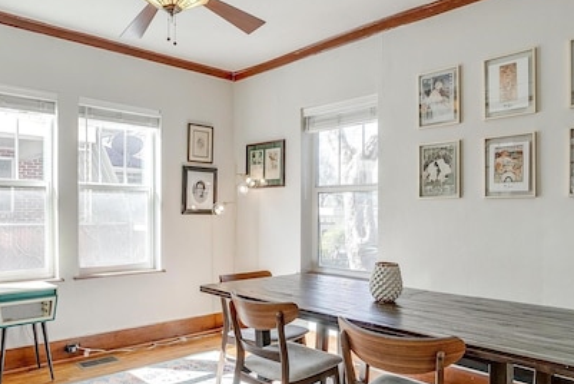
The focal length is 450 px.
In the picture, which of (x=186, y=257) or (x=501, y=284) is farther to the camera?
(x=186, y=257)

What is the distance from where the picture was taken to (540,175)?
2.99 metres

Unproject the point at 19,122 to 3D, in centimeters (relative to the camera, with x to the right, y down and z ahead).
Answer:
(-210, -55, 335)

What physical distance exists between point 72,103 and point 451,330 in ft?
10.6

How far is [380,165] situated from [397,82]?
0.63 metres

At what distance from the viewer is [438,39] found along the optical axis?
3.45 meters

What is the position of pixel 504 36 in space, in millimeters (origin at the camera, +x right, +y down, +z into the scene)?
(1351, -974, 3169)

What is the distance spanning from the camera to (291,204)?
432 cm

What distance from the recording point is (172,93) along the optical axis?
4325mm

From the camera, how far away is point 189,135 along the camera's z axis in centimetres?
444

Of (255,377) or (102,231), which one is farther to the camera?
(102,231)

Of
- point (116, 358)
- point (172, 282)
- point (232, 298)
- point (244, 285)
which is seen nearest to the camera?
point (232, 298)

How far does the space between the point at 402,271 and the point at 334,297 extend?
1181 mm

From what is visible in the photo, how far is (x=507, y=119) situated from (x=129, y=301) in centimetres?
323

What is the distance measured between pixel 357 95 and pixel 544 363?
8.87 feet

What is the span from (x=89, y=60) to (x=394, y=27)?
2.46m

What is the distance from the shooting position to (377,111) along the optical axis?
376 cm

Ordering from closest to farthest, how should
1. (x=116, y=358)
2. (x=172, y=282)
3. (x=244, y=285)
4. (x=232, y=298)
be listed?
(x=232, y=298) < (x=244, y=285) < (x=116, y=358) < (x=172, y=282)

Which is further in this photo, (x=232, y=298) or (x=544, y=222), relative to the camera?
(x=544, y=222)

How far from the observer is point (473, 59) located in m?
3.29

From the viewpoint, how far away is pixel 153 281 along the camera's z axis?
4104mm

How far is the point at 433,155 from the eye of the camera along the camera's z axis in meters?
3.42

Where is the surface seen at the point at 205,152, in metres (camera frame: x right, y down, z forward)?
(-0.84, -0.40, 4.58)
